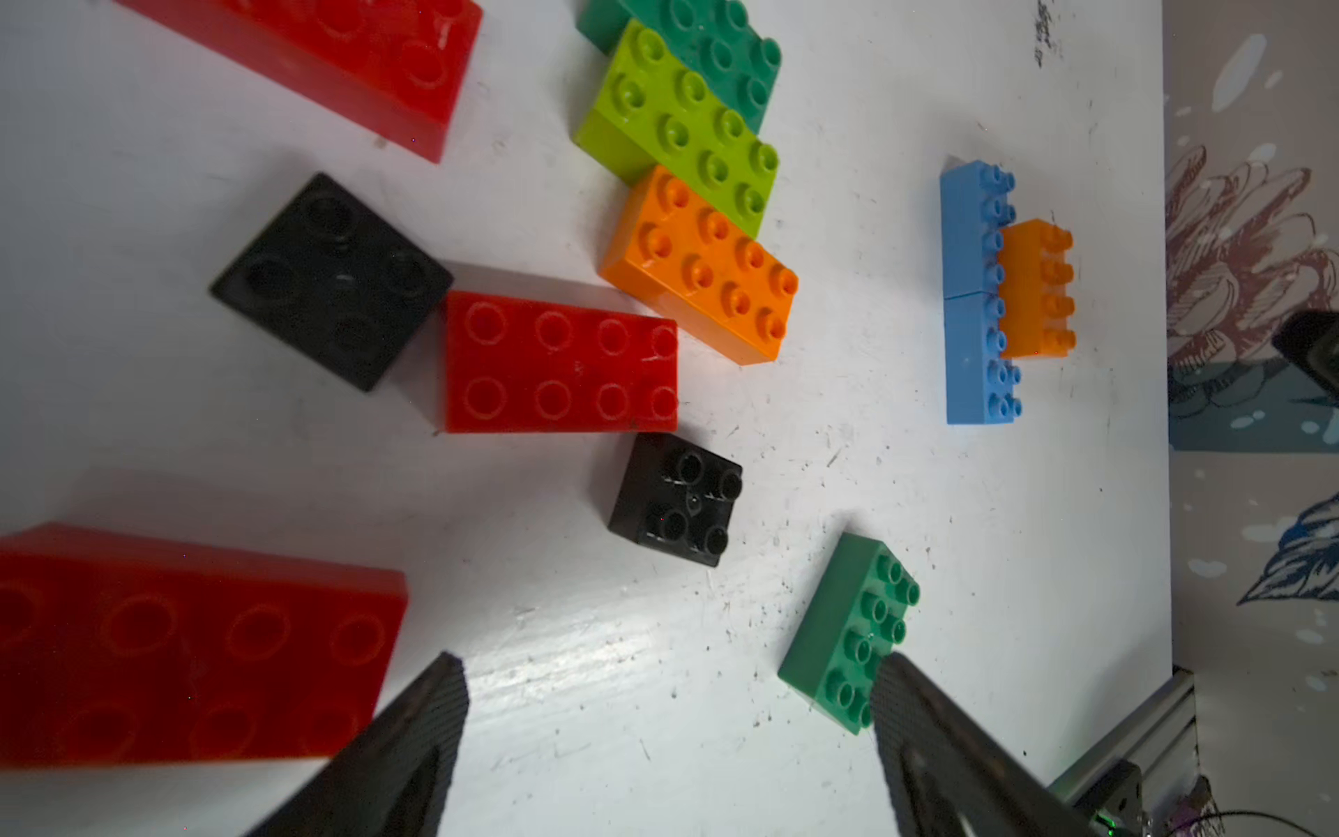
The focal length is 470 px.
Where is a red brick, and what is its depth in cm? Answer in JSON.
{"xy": [181, 646], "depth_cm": 8.3}
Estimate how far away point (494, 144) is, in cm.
13.3
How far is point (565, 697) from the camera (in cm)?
14.1
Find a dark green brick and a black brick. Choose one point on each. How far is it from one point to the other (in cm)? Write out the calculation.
Dark green brick: pixel (849, 630), depth ≈ 18.1 cm
Black brick: pixel (677, 501), depth ≈ 13.9 cm
Gap in the image plane ≈ 8.6 cm
Depth gap = 18.1 - 13.9 = 4.2 cm
Total distance = sqrt(gap in the image plane^2 + depth gap^2) = sqrt(8.6^2 + 4.2^2) = 9.6 cm
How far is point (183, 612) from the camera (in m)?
0.083
